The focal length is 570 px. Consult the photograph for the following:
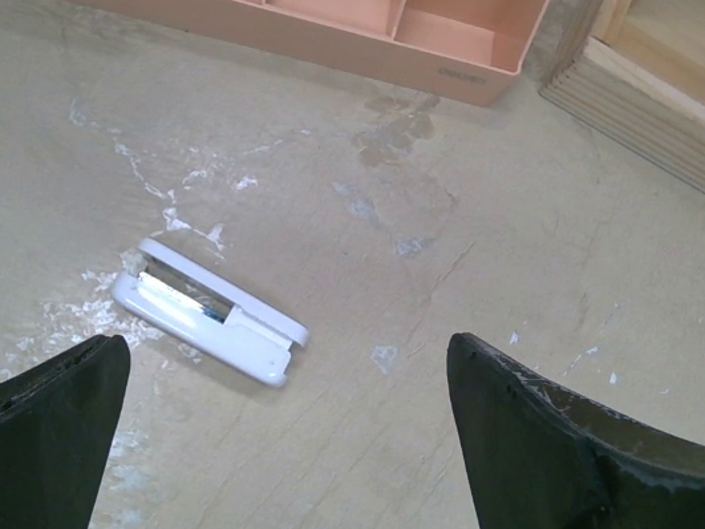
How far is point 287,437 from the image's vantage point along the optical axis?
31.9 centimetres

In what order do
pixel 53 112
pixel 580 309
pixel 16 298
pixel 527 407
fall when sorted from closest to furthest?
pixel 527 407 < pixel 16 298 < pixel 53 112 < pixel 580 309

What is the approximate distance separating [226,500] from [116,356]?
0.648ft

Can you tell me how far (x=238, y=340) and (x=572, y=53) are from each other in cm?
28.0

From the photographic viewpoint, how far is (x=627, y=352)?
0.381m

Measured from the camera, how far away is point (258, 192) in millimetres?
344

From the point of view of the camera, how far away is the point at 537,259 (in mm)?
379

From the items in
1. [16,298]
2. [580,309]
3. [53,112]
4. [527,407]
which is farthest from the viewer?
[580,309]

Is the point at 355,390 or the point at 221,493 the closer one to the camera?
the point at 221,493

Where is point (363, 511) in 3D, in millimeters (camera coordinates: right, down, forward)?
(5, 137, 321)

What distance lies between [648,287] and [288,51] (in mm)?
286

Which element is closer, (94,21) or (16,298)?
(16,298)

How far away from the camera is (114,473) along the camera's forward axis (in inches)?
11.59

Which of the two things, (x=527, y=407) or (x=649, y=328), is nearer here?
(x=527, y=407)

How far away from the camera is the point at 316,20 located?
33.1cm

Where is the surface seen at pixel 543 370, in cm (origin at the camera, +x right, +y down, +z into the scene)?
(11.8, 6.6, 36.5)

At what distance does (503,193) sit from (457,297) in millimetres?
79

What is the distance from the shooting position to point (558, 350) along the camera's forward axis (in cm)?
37.0

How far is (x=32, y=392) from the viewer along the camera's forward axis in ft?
0.318

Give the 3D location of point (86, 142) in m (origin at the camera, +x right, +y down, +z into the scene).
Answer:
(-0.157, -0.072, 0.326)

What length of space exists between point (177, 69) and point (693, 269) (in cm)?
37.2

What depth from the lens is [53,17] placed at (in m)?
0.336

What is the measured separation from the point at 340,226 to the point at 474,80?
5.01 inches
